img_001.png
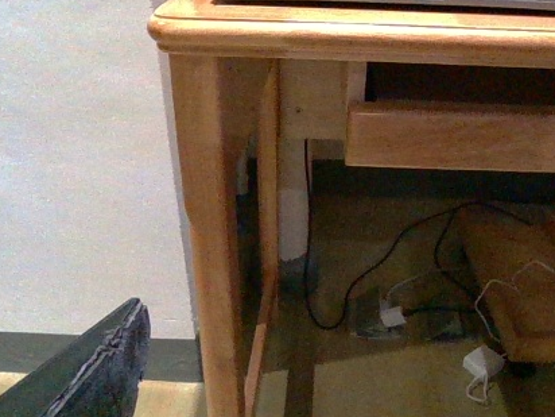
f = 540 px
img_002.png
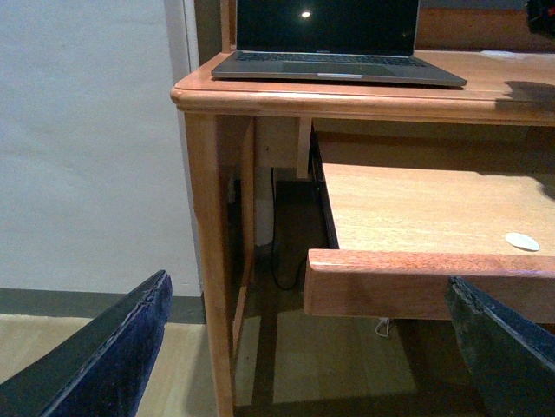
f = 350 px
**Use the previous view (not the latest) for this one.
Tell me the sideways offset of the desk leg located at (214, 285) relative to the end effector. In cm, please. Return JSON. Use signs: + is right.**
{"right_cm": -10.0}

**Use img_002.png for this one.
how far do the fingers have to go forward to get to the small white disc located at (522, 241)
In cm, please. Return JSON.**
{"answer_cm": 15.5}

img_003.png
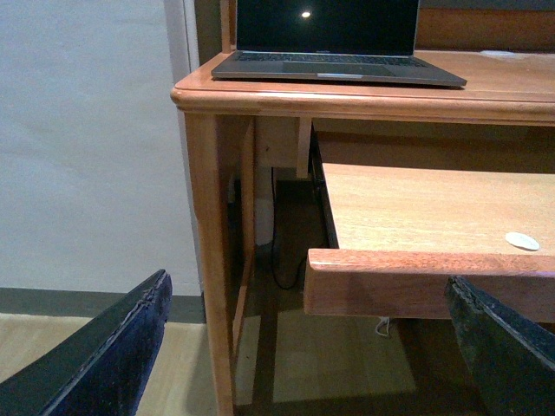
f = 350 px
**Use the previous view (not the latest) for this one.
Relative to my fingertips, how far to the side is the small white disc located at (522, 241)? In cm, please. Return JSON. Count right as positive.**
{"right_cm": 19.3}

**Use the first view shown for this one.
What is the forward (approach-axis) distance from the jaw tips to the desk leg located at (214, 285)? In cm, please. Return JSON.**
{"answer_cm": 32.4}

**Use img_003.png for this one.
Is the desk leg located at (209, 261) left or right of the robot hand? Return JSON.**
{"answer": "left"}

